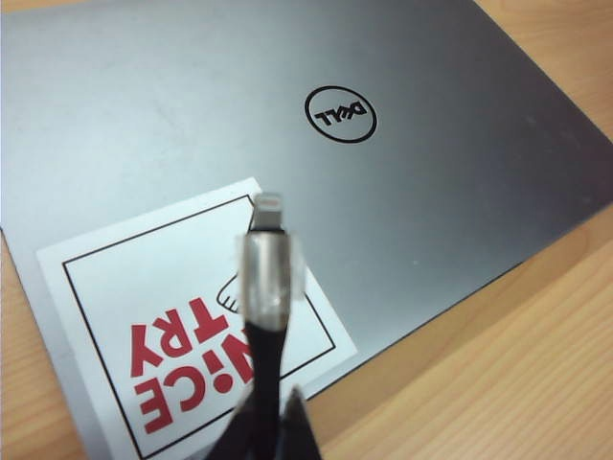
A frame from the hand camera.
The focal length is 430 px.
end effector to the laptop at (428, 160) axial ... 158 millimeters.
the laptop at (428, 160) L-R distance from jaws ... Right by 69 millimeters.
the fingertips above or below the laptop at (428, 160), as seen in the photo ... Below.
